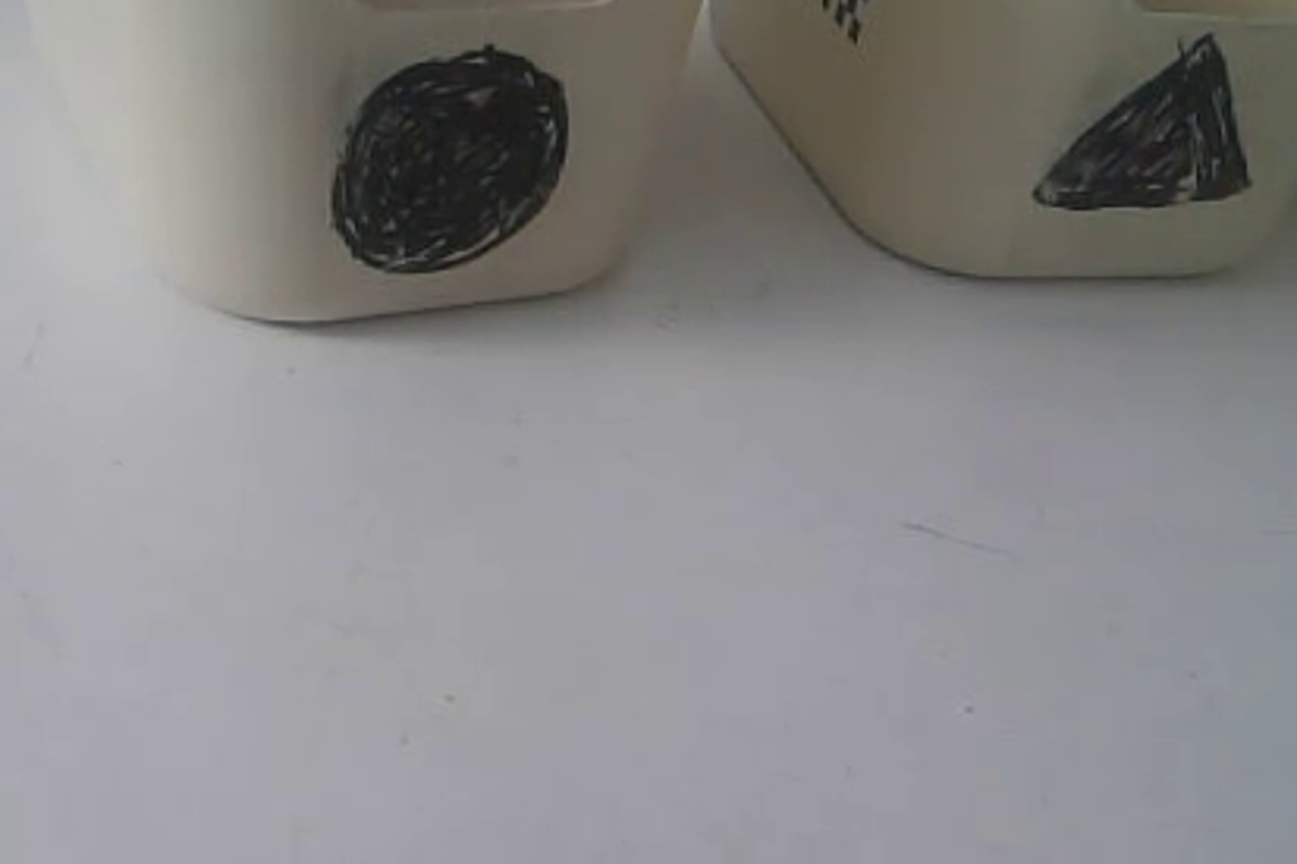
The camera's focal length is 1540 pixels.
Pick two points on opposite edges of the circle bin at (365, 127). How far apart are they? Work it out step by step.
True span ≈ 18.5 cm
Edge pixels: (80, 128), (661, 128)
Span in the image = 661 - 80 = 581 px
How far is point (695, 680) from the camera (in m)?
0.380
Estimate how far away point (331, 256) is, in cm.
46.3
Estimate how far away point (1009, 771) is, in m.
0.370
